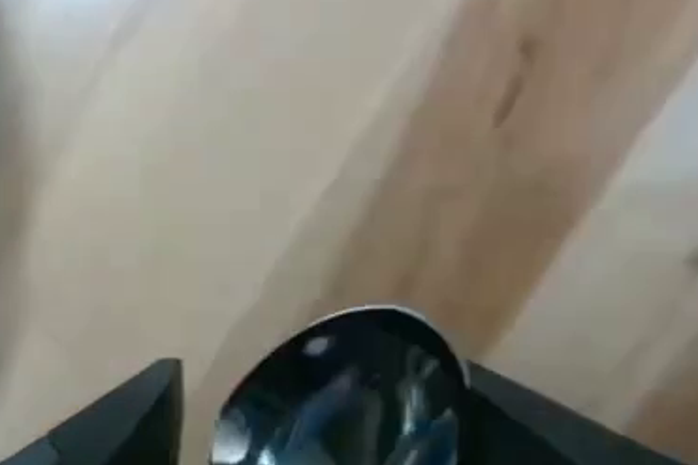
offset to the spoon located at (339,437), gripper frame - Right by 0 cm, down by 0 cm, back by 1 cm
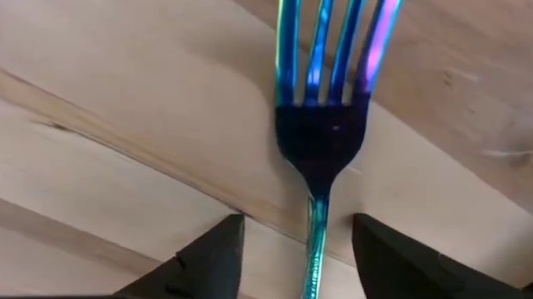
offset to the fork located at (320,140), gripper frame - Right by 0 cm, up by 3 cm, back by 1 cm
